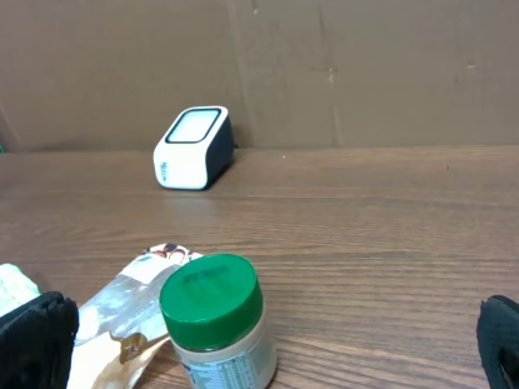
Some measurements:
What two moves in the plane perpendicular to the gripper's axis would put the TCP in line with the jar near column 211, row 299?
left: 0.047 m, down: 0.111 m

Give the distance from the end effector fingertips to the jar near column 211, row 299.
0.174 m

